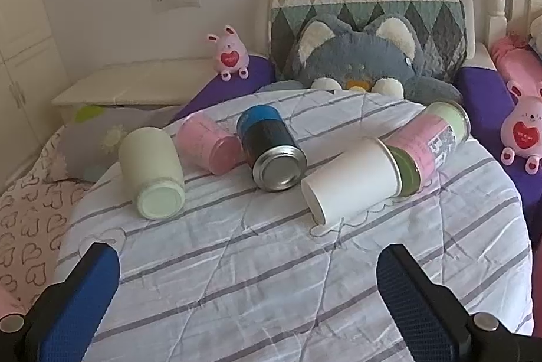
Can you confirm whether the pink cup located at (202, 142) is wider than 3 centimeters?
Yes
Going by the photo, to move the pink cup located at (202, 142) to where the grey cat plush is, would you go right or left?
Right
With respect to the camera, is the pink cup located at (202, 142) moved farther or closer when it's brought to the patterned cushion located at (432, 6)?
Farther
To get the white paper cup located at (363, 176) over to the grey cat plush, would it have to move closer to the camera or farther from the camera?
Farther
